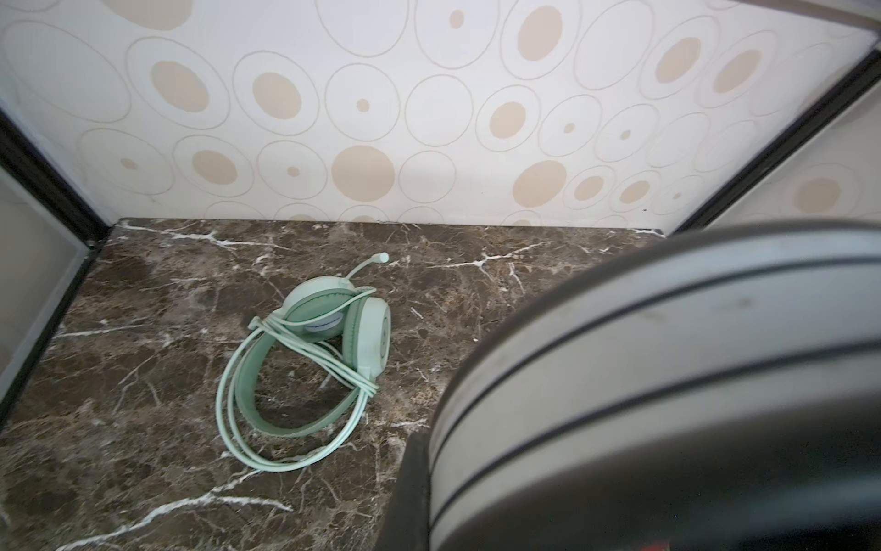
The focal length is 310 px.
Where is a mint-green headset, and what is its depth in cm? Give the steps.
Position in the image: (328, 308)
Endpoints: (250, 322), (375, 391)
Size in the image = √((375 − 250)² + (391 − 322)²) = 143 px
Physical size ≈ 19.2 cm
Distance from the camera = focal length × physical size / size in the image = 310 × 19.2 / 143 = 41.6 cm
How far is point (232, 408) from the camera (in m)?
0.384
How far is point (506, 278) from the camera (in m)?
0.584
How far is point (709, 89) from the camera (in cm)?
49.0
